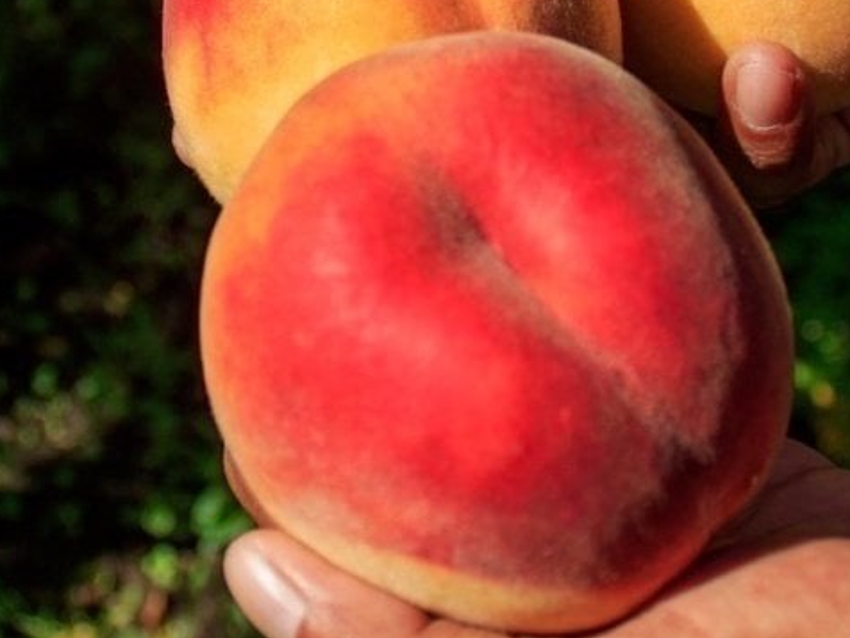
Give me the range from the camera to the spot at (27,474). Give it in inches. 32 in or so.
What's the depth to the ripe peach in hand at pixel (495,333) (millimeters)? Around 443 mm.
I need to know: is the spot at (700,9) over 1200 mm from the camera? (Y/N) N
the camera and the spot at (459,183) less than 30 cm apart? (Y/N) N
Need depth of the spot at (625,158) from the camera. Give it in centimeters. Looks like 45 cm.
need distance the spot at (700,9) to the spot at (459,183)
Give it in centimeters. Just about 7 cm.
